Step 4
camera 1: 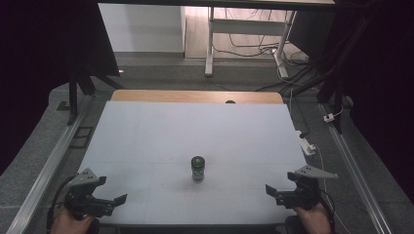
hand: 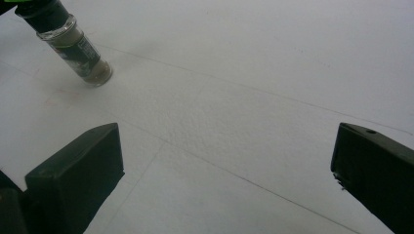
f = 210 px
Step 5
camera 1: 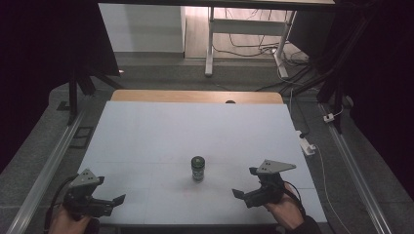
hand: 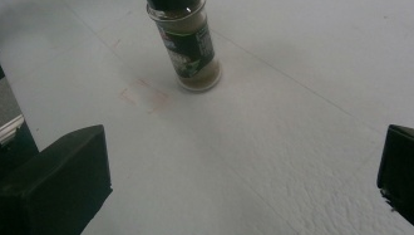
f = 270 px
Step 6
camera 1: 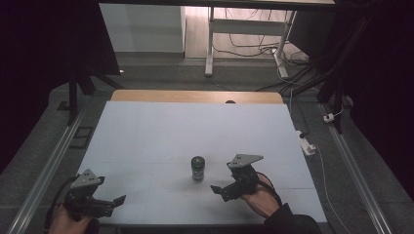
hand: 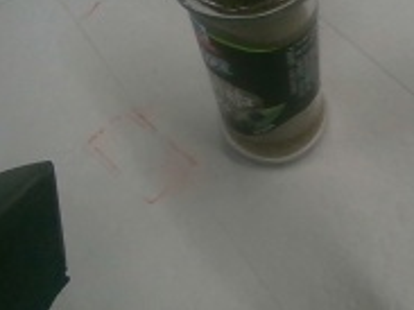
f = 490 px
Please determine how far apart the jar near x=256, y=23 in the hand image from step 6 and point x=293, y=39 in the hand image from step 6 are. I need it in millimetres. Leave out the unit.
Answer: 14
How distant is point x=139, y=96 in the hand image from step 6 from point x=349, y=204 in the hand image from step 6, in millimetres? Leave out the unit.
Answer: 102
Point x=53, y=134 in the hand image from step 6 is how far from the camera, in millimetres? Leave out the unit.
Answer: 217
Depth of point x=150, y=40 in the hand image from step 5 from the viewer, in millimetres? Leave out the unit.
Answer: 302
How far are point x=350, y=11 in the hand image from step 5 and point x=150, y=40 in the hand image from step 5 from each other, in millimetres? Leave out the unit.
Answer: 210
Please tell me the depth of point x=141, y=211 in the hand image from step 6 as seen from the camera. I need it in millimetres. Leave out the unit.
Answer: 188
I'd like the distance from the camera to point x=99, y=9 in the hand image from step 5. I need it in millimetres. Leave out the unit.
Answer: 363
